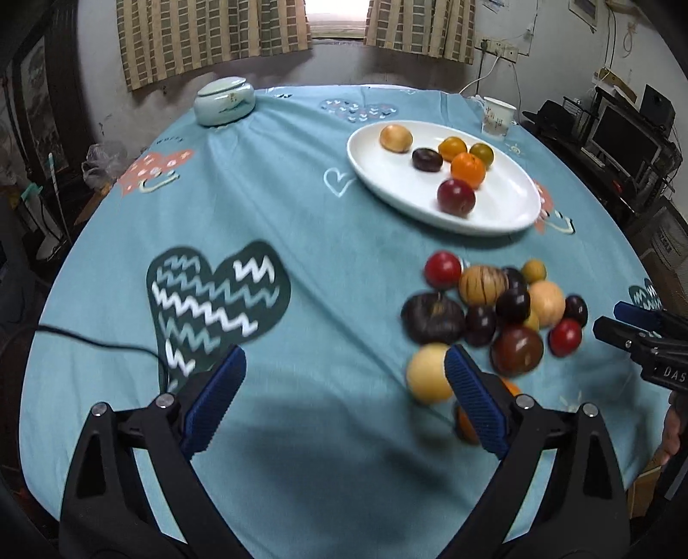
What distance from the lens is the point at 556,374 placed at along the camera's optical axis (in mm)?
158

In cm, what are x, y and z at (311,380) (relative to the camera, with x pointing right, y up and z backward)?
(-2.2, -7.1, -16.4)

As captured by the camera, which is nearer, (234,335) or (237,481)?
(237,481)

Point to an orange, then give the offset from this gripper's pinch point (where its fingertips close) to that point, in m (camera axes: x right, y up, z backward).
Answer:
[469, 170], offset (0.150, 0.157, -0.146)

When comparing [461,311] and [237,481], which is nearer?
[237,481]

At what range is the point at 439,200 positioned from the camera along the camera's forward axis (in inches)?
10.03

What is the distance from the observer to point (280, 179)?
0.300 metres

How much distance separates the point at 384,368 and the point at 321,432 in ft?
0.199

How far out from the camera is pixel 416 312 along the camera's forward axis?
0.578ft

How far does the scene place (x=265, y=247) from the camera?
23.1 cm

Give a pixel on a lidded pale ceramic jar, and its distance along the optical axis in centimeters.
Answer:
(223, 100), 40.1 centimeters

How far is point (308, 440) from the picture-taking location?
139 mm

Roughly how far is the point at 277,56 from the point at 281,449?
124.8cm

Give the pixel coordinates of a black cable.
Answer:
(87, 339)

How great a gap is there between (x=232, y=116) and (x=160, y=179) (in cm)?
22.1

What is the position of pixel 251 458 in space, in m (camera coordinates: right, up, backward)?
(-0.058, -0.116, -0.129)

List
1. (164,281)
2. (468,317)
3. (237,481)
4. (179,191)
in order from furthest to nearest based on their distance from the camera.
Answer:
(179,191) → (164,281) → (468,317) → (237,481)

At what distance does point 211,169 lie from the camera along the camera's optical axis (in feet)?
1.028

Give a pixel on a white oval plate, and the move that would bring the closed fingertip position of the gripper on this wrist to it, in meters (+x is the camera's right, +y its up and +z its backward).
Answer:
(400, 185), offset (0.066, 0.136, -0.161)

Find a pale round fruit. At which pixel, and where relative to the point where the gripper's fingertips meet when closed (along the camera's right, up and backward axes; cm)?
[425, 372], offset (4.7, -2.3, -1.0)

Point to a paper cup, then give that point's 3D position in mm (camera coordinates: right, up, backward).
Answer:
[498, 117], at (305, 307, -390)

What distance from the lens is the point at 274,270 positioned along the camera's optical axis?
0.218m

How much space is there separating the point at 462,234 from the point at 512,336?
0.426ft
